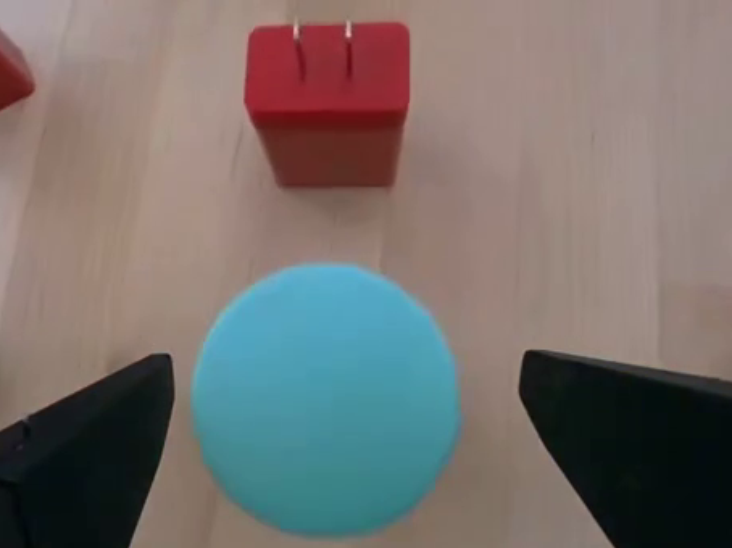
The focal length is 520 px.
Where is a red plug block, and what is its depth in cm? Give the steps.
Position in the image: (326, 71)
Edges: (245, 104), (407, 104)
Span in the image = 407 - 245 = 162 px
Real span ≈ 4.4 cm
Distance = focal length * real span / span in the image = 520 * 4.4 / 162 = 14.1 cm
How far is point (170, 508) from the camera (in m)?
0.175
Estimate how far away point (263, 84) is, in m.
0.145
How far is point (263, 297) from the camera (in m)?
0.088
